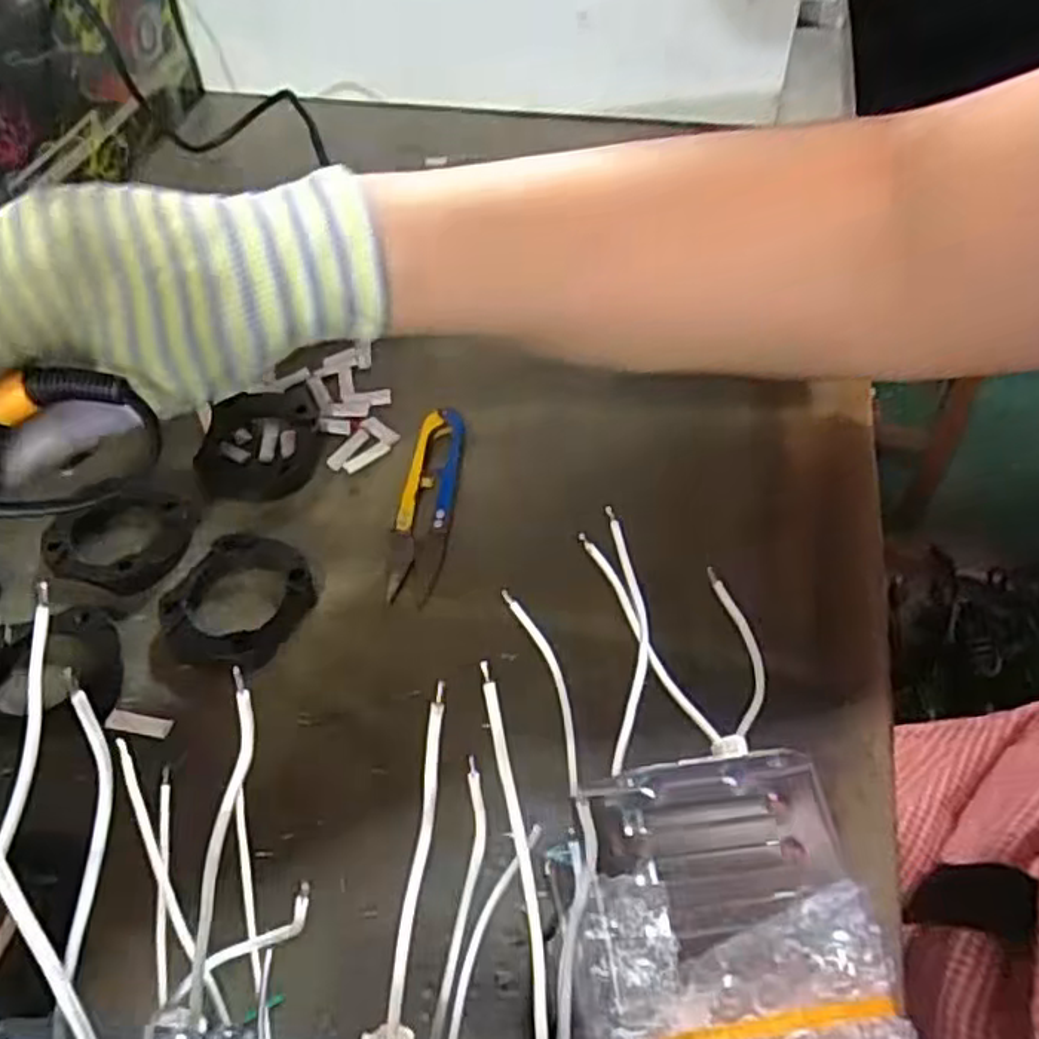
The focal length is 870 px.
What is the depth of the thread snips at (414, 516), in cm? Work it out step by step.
Endpoints: (453, 408), (420, 606)
True span ≈ 8.2 cm
Span in pixels = √((453 − 420)² + (606 − 408)²) = 201 px
Distance from the camera = focal length × true span ÷ span in pixels = 870 × 8.2 ÷ 201 = 35.5 cm
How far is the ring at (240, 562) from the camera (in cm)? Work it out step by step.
Endpoints: (158, 602), (317, 601)
True span ≈ 6.1 cm
Span in pixels = √((317 − 158)² + (602 − 601)²) = 159 px
Distance from the camera = focal length × true span ÷ span in pixels = 870 × 6.1 ÷ 159 = 33.4 cm
